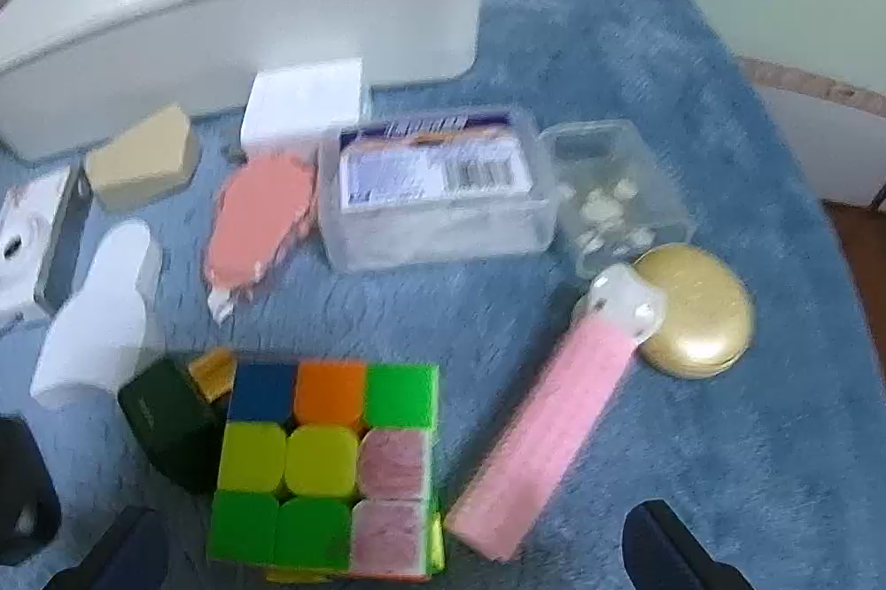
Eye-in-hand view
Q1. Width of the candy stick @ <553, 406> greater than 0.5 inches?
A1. Yes

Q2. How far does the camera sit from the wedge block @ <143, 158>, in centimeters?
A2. Around 23.1 centimeters

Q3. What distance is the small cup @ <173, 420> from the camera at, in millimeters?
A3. Around 156 millimeters

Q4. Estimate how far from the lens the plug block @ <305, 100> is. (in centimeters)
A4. Around 22.4 centimeters

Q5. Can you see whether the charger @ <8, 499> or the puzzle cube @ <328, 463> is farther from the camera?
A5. The charger

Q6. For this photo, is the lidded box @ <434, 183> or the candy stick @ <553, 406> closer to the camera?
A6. The candy stick

